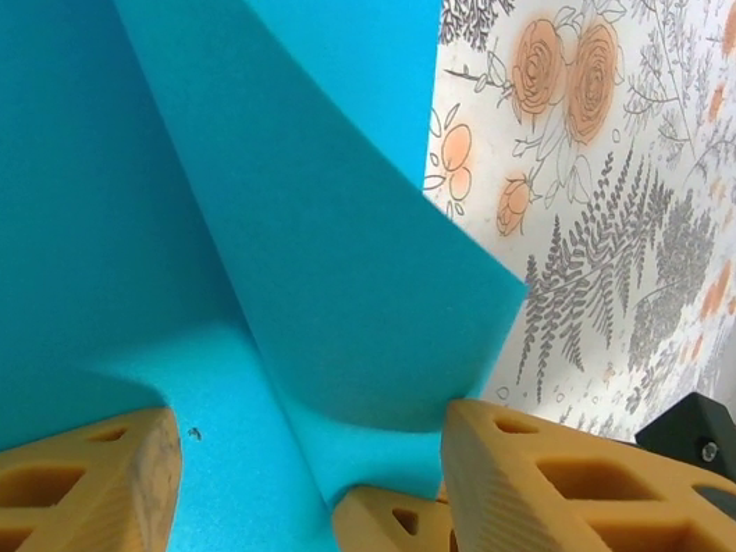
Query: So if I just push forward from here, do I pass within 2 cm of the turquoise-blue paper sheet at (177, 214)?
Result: nope
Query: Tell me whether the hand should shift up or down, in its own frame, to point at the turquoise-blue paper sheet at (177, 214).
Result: up
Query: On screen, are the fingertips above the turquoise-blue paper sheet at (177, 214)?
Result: nope
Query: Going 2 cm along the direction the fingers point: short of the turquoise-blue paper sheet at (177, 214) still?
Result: nope
